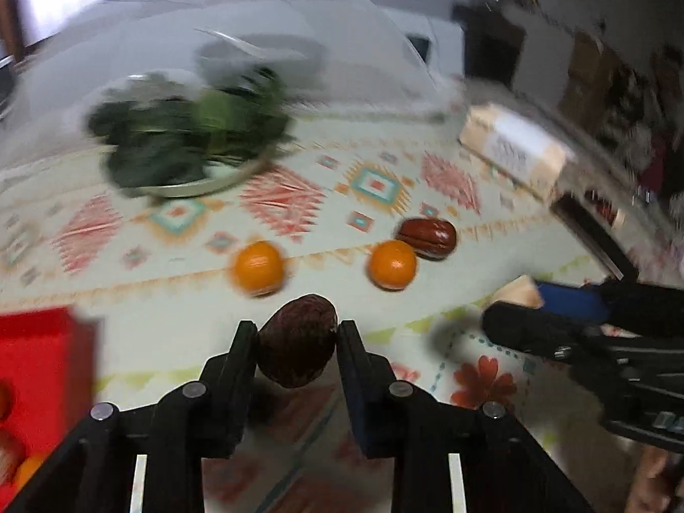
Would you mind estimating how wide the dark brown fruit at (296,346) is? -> Maybe 4.0 cm.
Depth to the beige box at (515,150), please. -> Somewhere near 29.3 cm.
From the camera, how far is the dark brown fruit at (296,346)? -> It's about 11.2 cm away.
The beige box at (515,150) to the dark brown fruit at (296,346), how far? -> Roughly 35.2 cm in a straight line.
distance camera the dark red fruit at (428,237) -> Looks like 21.6 cm.
